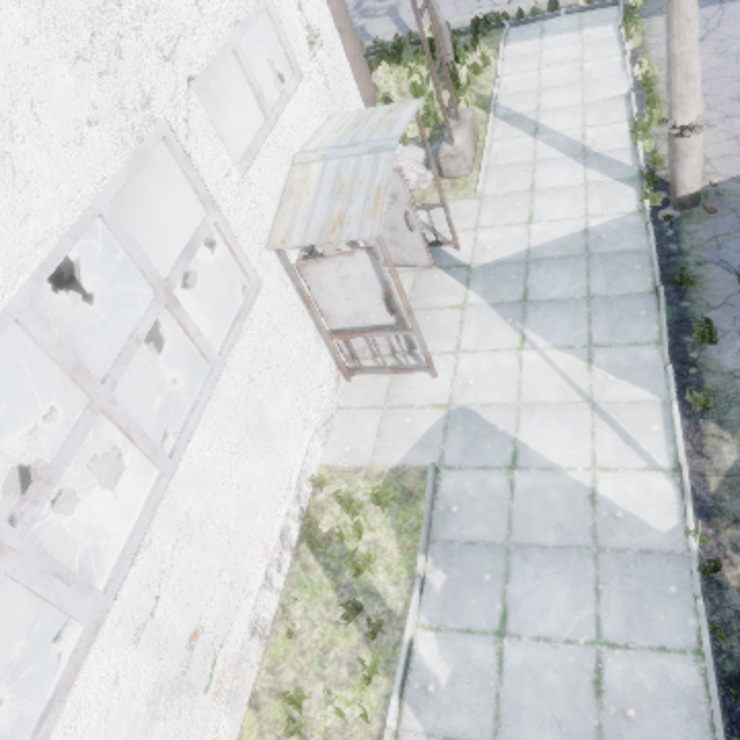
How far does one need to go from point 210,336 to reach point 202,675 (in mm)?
6350

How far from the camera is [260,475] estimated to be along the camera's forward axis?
8.37 meters

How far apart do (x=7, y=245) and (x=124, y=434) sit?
6.78 feet

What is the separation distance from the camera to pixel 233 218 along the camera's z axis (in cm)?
781

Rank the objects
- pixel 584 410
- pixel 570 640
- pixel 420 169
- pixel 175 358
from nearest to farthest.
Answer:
pixel 570 640
pixel 584 410
pixel 175 358
pixel 420 169

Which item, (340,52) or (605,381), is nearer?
(605,381)

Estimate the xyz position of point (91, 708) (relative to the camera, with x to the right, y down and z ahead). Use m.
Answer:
(-2.24, 2.67, 5.99)

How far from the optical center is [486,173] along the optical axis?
42.8 ft

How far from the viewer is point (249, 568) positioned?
8166 mm

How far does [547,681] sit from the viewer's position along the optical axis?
7190mm

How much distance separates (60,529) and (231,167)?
20.4ft

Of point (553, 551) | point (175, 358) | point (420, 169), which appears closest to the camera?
point (553, 551)

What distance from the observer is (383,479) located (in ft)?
30.6

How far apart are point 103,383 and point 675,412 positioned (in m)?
6.63

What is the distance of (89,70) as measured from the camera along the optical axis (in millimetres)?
5704

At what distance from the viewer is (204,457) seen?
735cm

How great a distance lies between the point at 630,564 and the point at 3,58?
7.77m

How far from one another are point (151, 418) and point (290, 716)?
5.49 metres

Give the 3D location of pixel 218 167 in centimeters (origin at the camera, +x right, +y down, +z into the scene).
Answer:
(-176, -240, 753)

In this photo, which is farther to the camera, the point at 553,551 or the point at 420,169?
the point at 420,169

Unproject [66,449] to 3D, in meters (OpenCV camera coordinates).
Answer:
(-2.46, 0.60, 5.70)

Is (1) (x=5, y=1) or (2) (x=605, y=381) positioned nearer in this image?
(1) (x=5, y=1)

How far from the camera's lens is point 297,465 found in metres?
9.23
